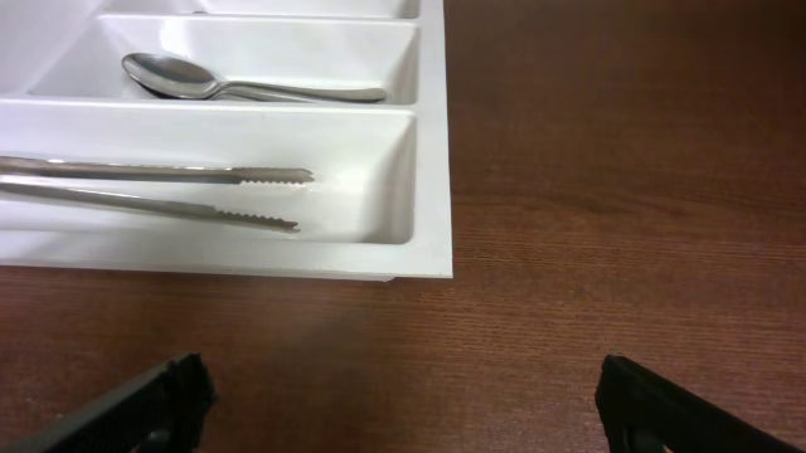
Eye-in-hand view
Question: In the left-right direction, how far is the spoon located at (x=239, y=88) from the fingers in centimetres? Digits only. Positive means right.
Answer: -12.4

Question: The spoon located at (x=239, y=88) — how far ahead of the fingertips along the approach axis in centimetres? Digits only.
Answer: 25.4

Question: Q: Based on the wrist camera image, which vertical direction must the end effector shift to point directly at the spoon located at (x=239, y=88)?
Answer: up

